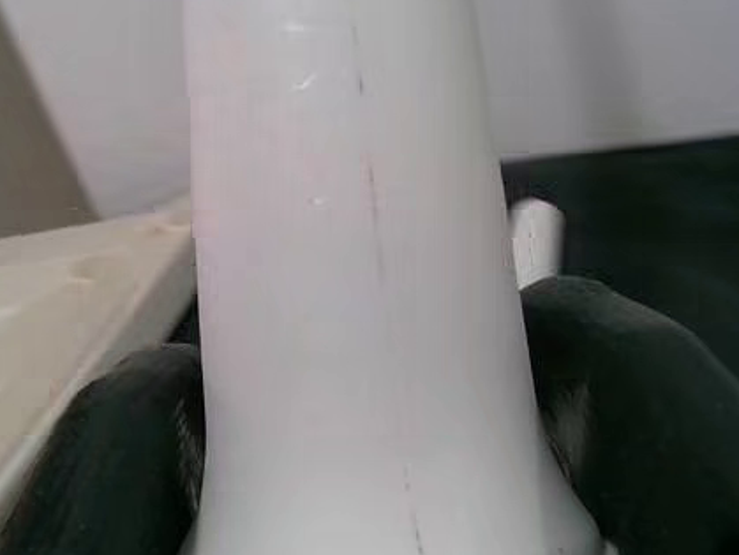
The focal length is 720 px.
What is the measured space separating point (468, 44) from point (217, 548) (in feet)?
0.18

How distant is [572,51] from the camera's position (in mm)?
433

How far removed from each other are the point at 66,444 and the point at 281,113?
1.48 inches

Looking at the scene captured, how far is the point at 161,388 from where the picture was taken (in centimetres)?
7.3

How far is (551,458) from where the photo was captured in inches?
2.81

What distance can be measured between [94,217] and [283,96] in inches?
20.65

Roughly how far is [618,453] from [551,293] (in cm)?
2.1

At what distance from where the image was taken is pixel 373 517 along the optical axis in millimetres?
62

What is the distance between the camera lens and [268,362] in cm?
6.7

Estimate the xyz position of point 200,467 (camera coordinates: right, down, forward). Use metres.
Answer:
(-0.018, 0.020, 0.073)

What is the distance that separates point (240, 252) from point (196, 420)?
0.061ft

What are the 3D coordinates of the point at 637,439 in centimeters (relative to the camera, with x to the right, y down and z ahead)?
(2.4, 1.4, 6.6)

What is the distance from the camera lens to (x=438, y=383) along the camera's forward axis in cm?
6.6

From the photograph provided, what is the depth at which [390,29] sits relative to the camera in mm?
69

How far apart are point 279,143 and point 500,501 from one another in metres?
0.04

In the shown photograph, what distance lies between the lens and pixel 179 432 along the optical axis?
0.07 m

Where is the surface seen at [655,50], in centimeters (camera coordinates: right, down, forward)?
(16.2, -13.0, 42.5)

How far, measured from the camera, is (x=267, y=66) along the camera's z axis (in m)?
0.07
